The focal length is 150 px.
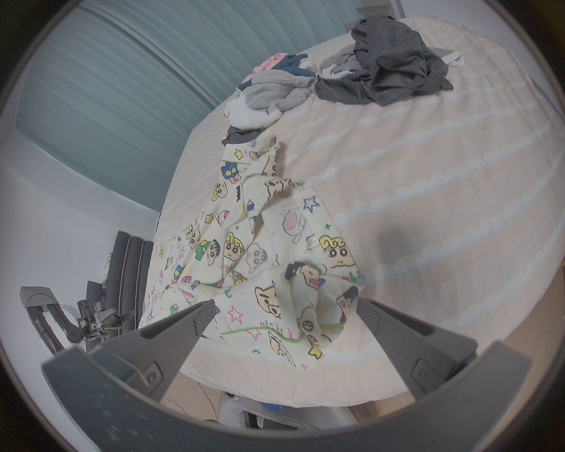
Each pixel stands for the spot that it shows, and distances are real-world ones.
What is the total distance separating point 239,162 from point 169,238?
0.371 m

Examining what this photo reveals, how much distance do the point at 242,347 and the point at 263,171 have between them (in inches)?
10.87

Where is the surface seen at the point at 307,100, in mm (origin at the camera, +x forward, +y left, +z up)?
(331, -66, 331)

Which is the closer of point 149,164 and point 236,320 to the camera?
point 236,320

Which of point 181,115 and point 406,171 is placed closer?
point 406,171

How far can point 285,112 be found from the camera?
1.156ft

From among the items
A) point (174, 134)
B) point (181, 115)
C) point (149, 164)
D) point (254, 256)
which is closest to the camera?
point (254, 256)

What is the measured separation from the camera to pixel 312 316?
0.403 ft

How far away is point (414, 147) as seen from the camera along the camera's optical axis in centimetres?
15.8

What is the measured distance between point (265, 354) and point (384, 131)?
372 millimetres

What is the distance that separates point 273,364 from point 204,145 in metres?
0.819

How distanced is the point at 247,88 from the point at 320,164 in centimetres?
37.9

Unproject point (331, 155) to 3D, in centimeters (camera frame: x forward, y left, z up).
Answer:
(22.6, -7.9, 11.3)

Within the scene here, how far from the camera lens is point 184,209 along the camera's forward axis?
1.487 feet

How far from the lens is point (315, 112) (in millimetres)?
295

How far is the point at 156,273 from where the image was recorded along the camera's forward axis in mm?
431

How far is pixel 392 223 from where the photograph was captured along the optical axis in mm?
150

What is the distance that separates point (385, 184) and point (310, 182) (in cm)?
10.8

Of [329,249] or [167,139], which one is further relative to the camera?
[167,139]

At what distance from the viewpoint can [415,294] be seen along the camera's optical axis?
113 millimetres

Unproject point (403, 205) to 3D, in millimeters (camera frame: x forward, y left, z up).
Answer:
(149, -142, 24)

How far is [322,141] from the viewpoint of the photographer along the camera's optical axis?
248 millimetres

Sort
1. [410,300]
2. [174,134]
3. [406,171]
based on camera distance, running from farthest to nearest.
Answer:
[174,134] > [406,171] > [410,300]
